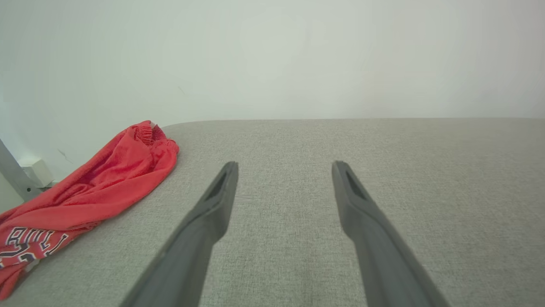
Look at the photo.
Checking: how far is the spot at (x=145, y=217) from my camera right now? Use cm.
approx. 25.6cm
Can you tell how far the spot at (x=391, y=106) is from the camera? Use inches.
approx. 23.0in
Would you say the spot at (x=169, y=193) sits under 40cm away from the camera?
yes
